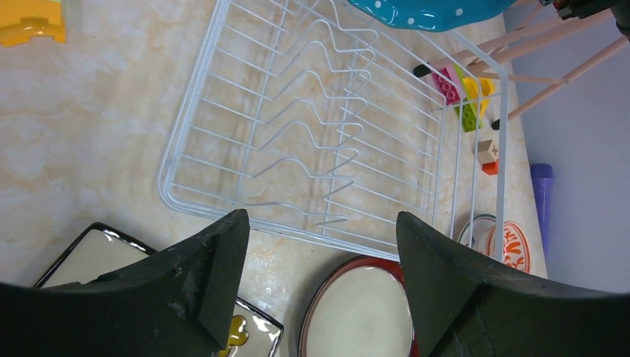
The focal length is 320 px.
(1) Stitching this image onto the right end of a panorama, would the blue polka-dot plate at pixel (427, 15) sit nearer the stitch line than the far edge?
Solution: no
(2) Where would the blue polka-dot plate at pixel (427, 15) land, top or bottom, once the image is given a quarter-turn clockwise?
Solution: bottom
